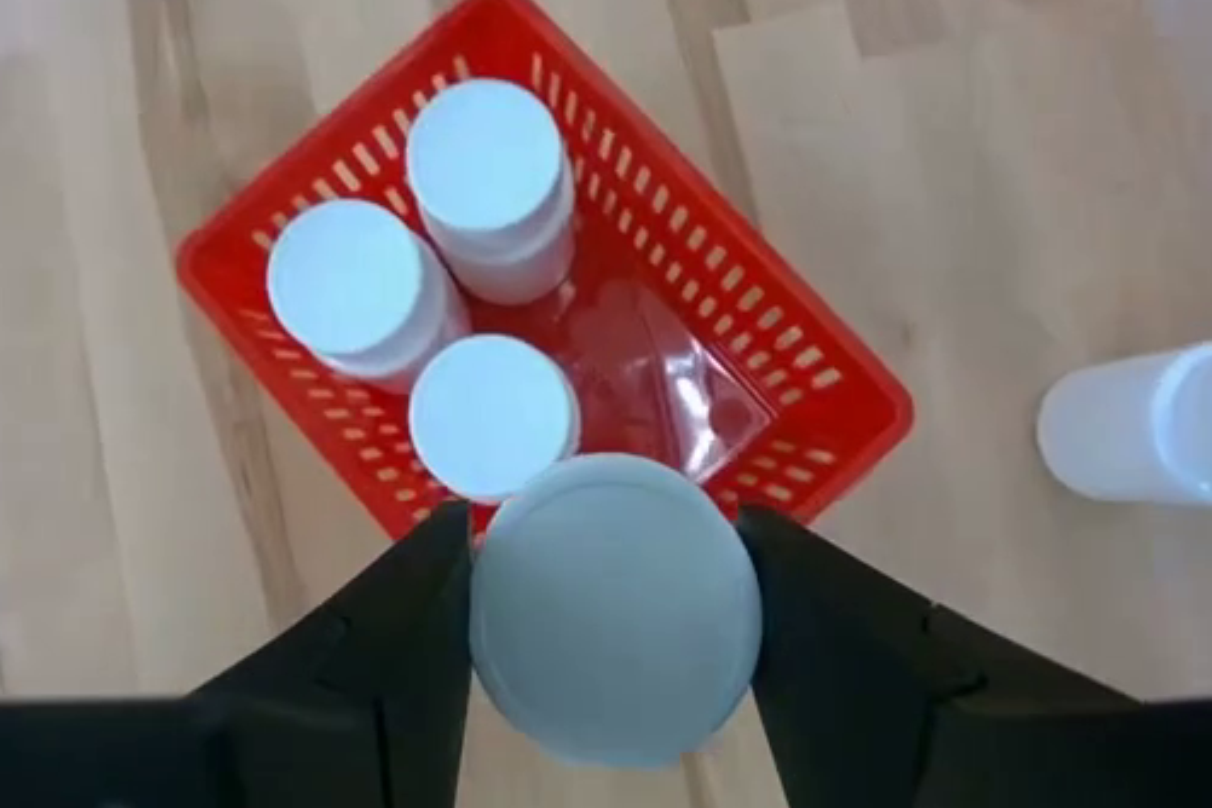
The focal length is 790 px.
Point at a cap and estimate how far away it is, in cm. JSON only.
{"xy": [613, 576], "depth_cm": 9.2}
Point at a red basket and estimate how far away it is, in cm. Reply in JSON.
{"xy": [666, 235], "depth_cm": 21.5}
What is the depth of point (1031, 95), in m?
0.243
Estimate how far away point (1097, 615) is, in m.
0.228
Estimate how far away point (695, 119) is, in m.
0.249
